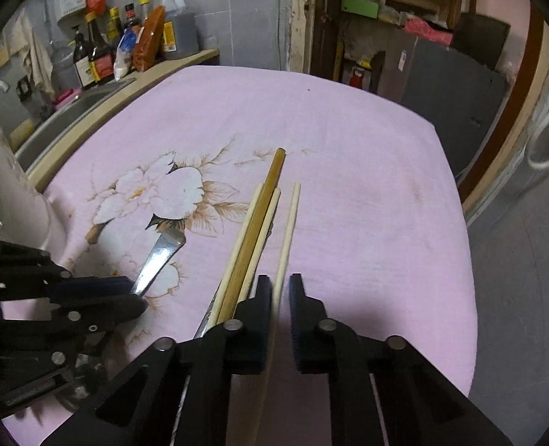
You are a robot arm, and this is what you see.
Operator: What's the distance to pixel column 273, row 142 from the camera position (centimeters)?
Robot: ~20.1 centimeters.
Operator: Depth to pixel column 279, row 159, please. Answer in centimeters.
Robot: ~18.6 centimeters.
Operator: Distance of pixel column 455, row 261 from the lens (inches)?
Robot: ~5.1 inches.
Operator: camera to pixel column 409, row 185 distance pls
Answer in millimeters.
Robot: ~172 millimeters.
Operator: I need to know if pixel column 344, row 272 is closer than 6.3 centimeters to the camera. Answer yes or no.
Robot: No.
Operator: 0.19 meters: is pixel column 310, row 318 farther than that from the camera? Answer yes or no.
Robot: No.
